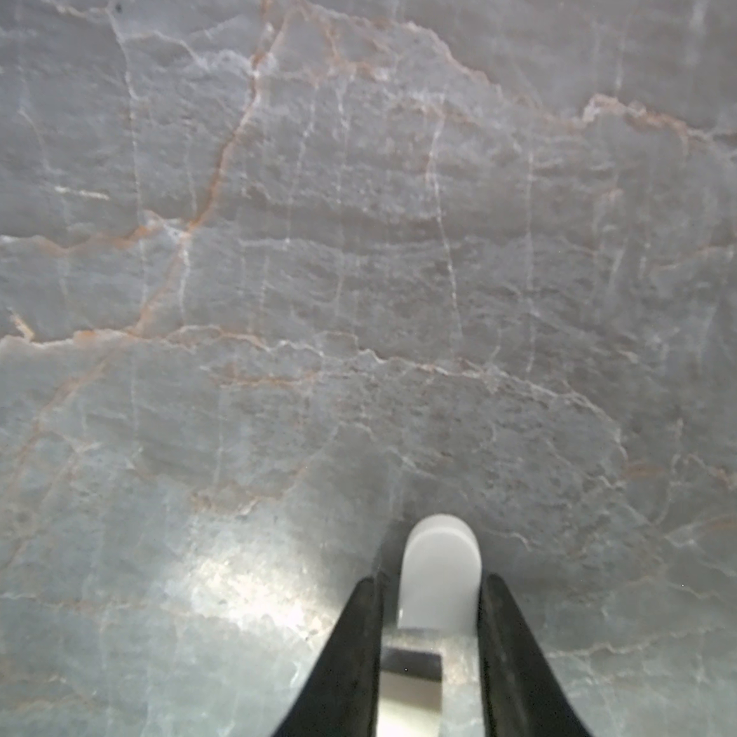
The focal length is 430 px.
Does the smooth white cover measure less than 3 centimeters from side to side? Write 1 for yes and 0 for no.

1

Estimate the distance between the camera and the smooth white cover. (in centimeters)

About 9 centimeters

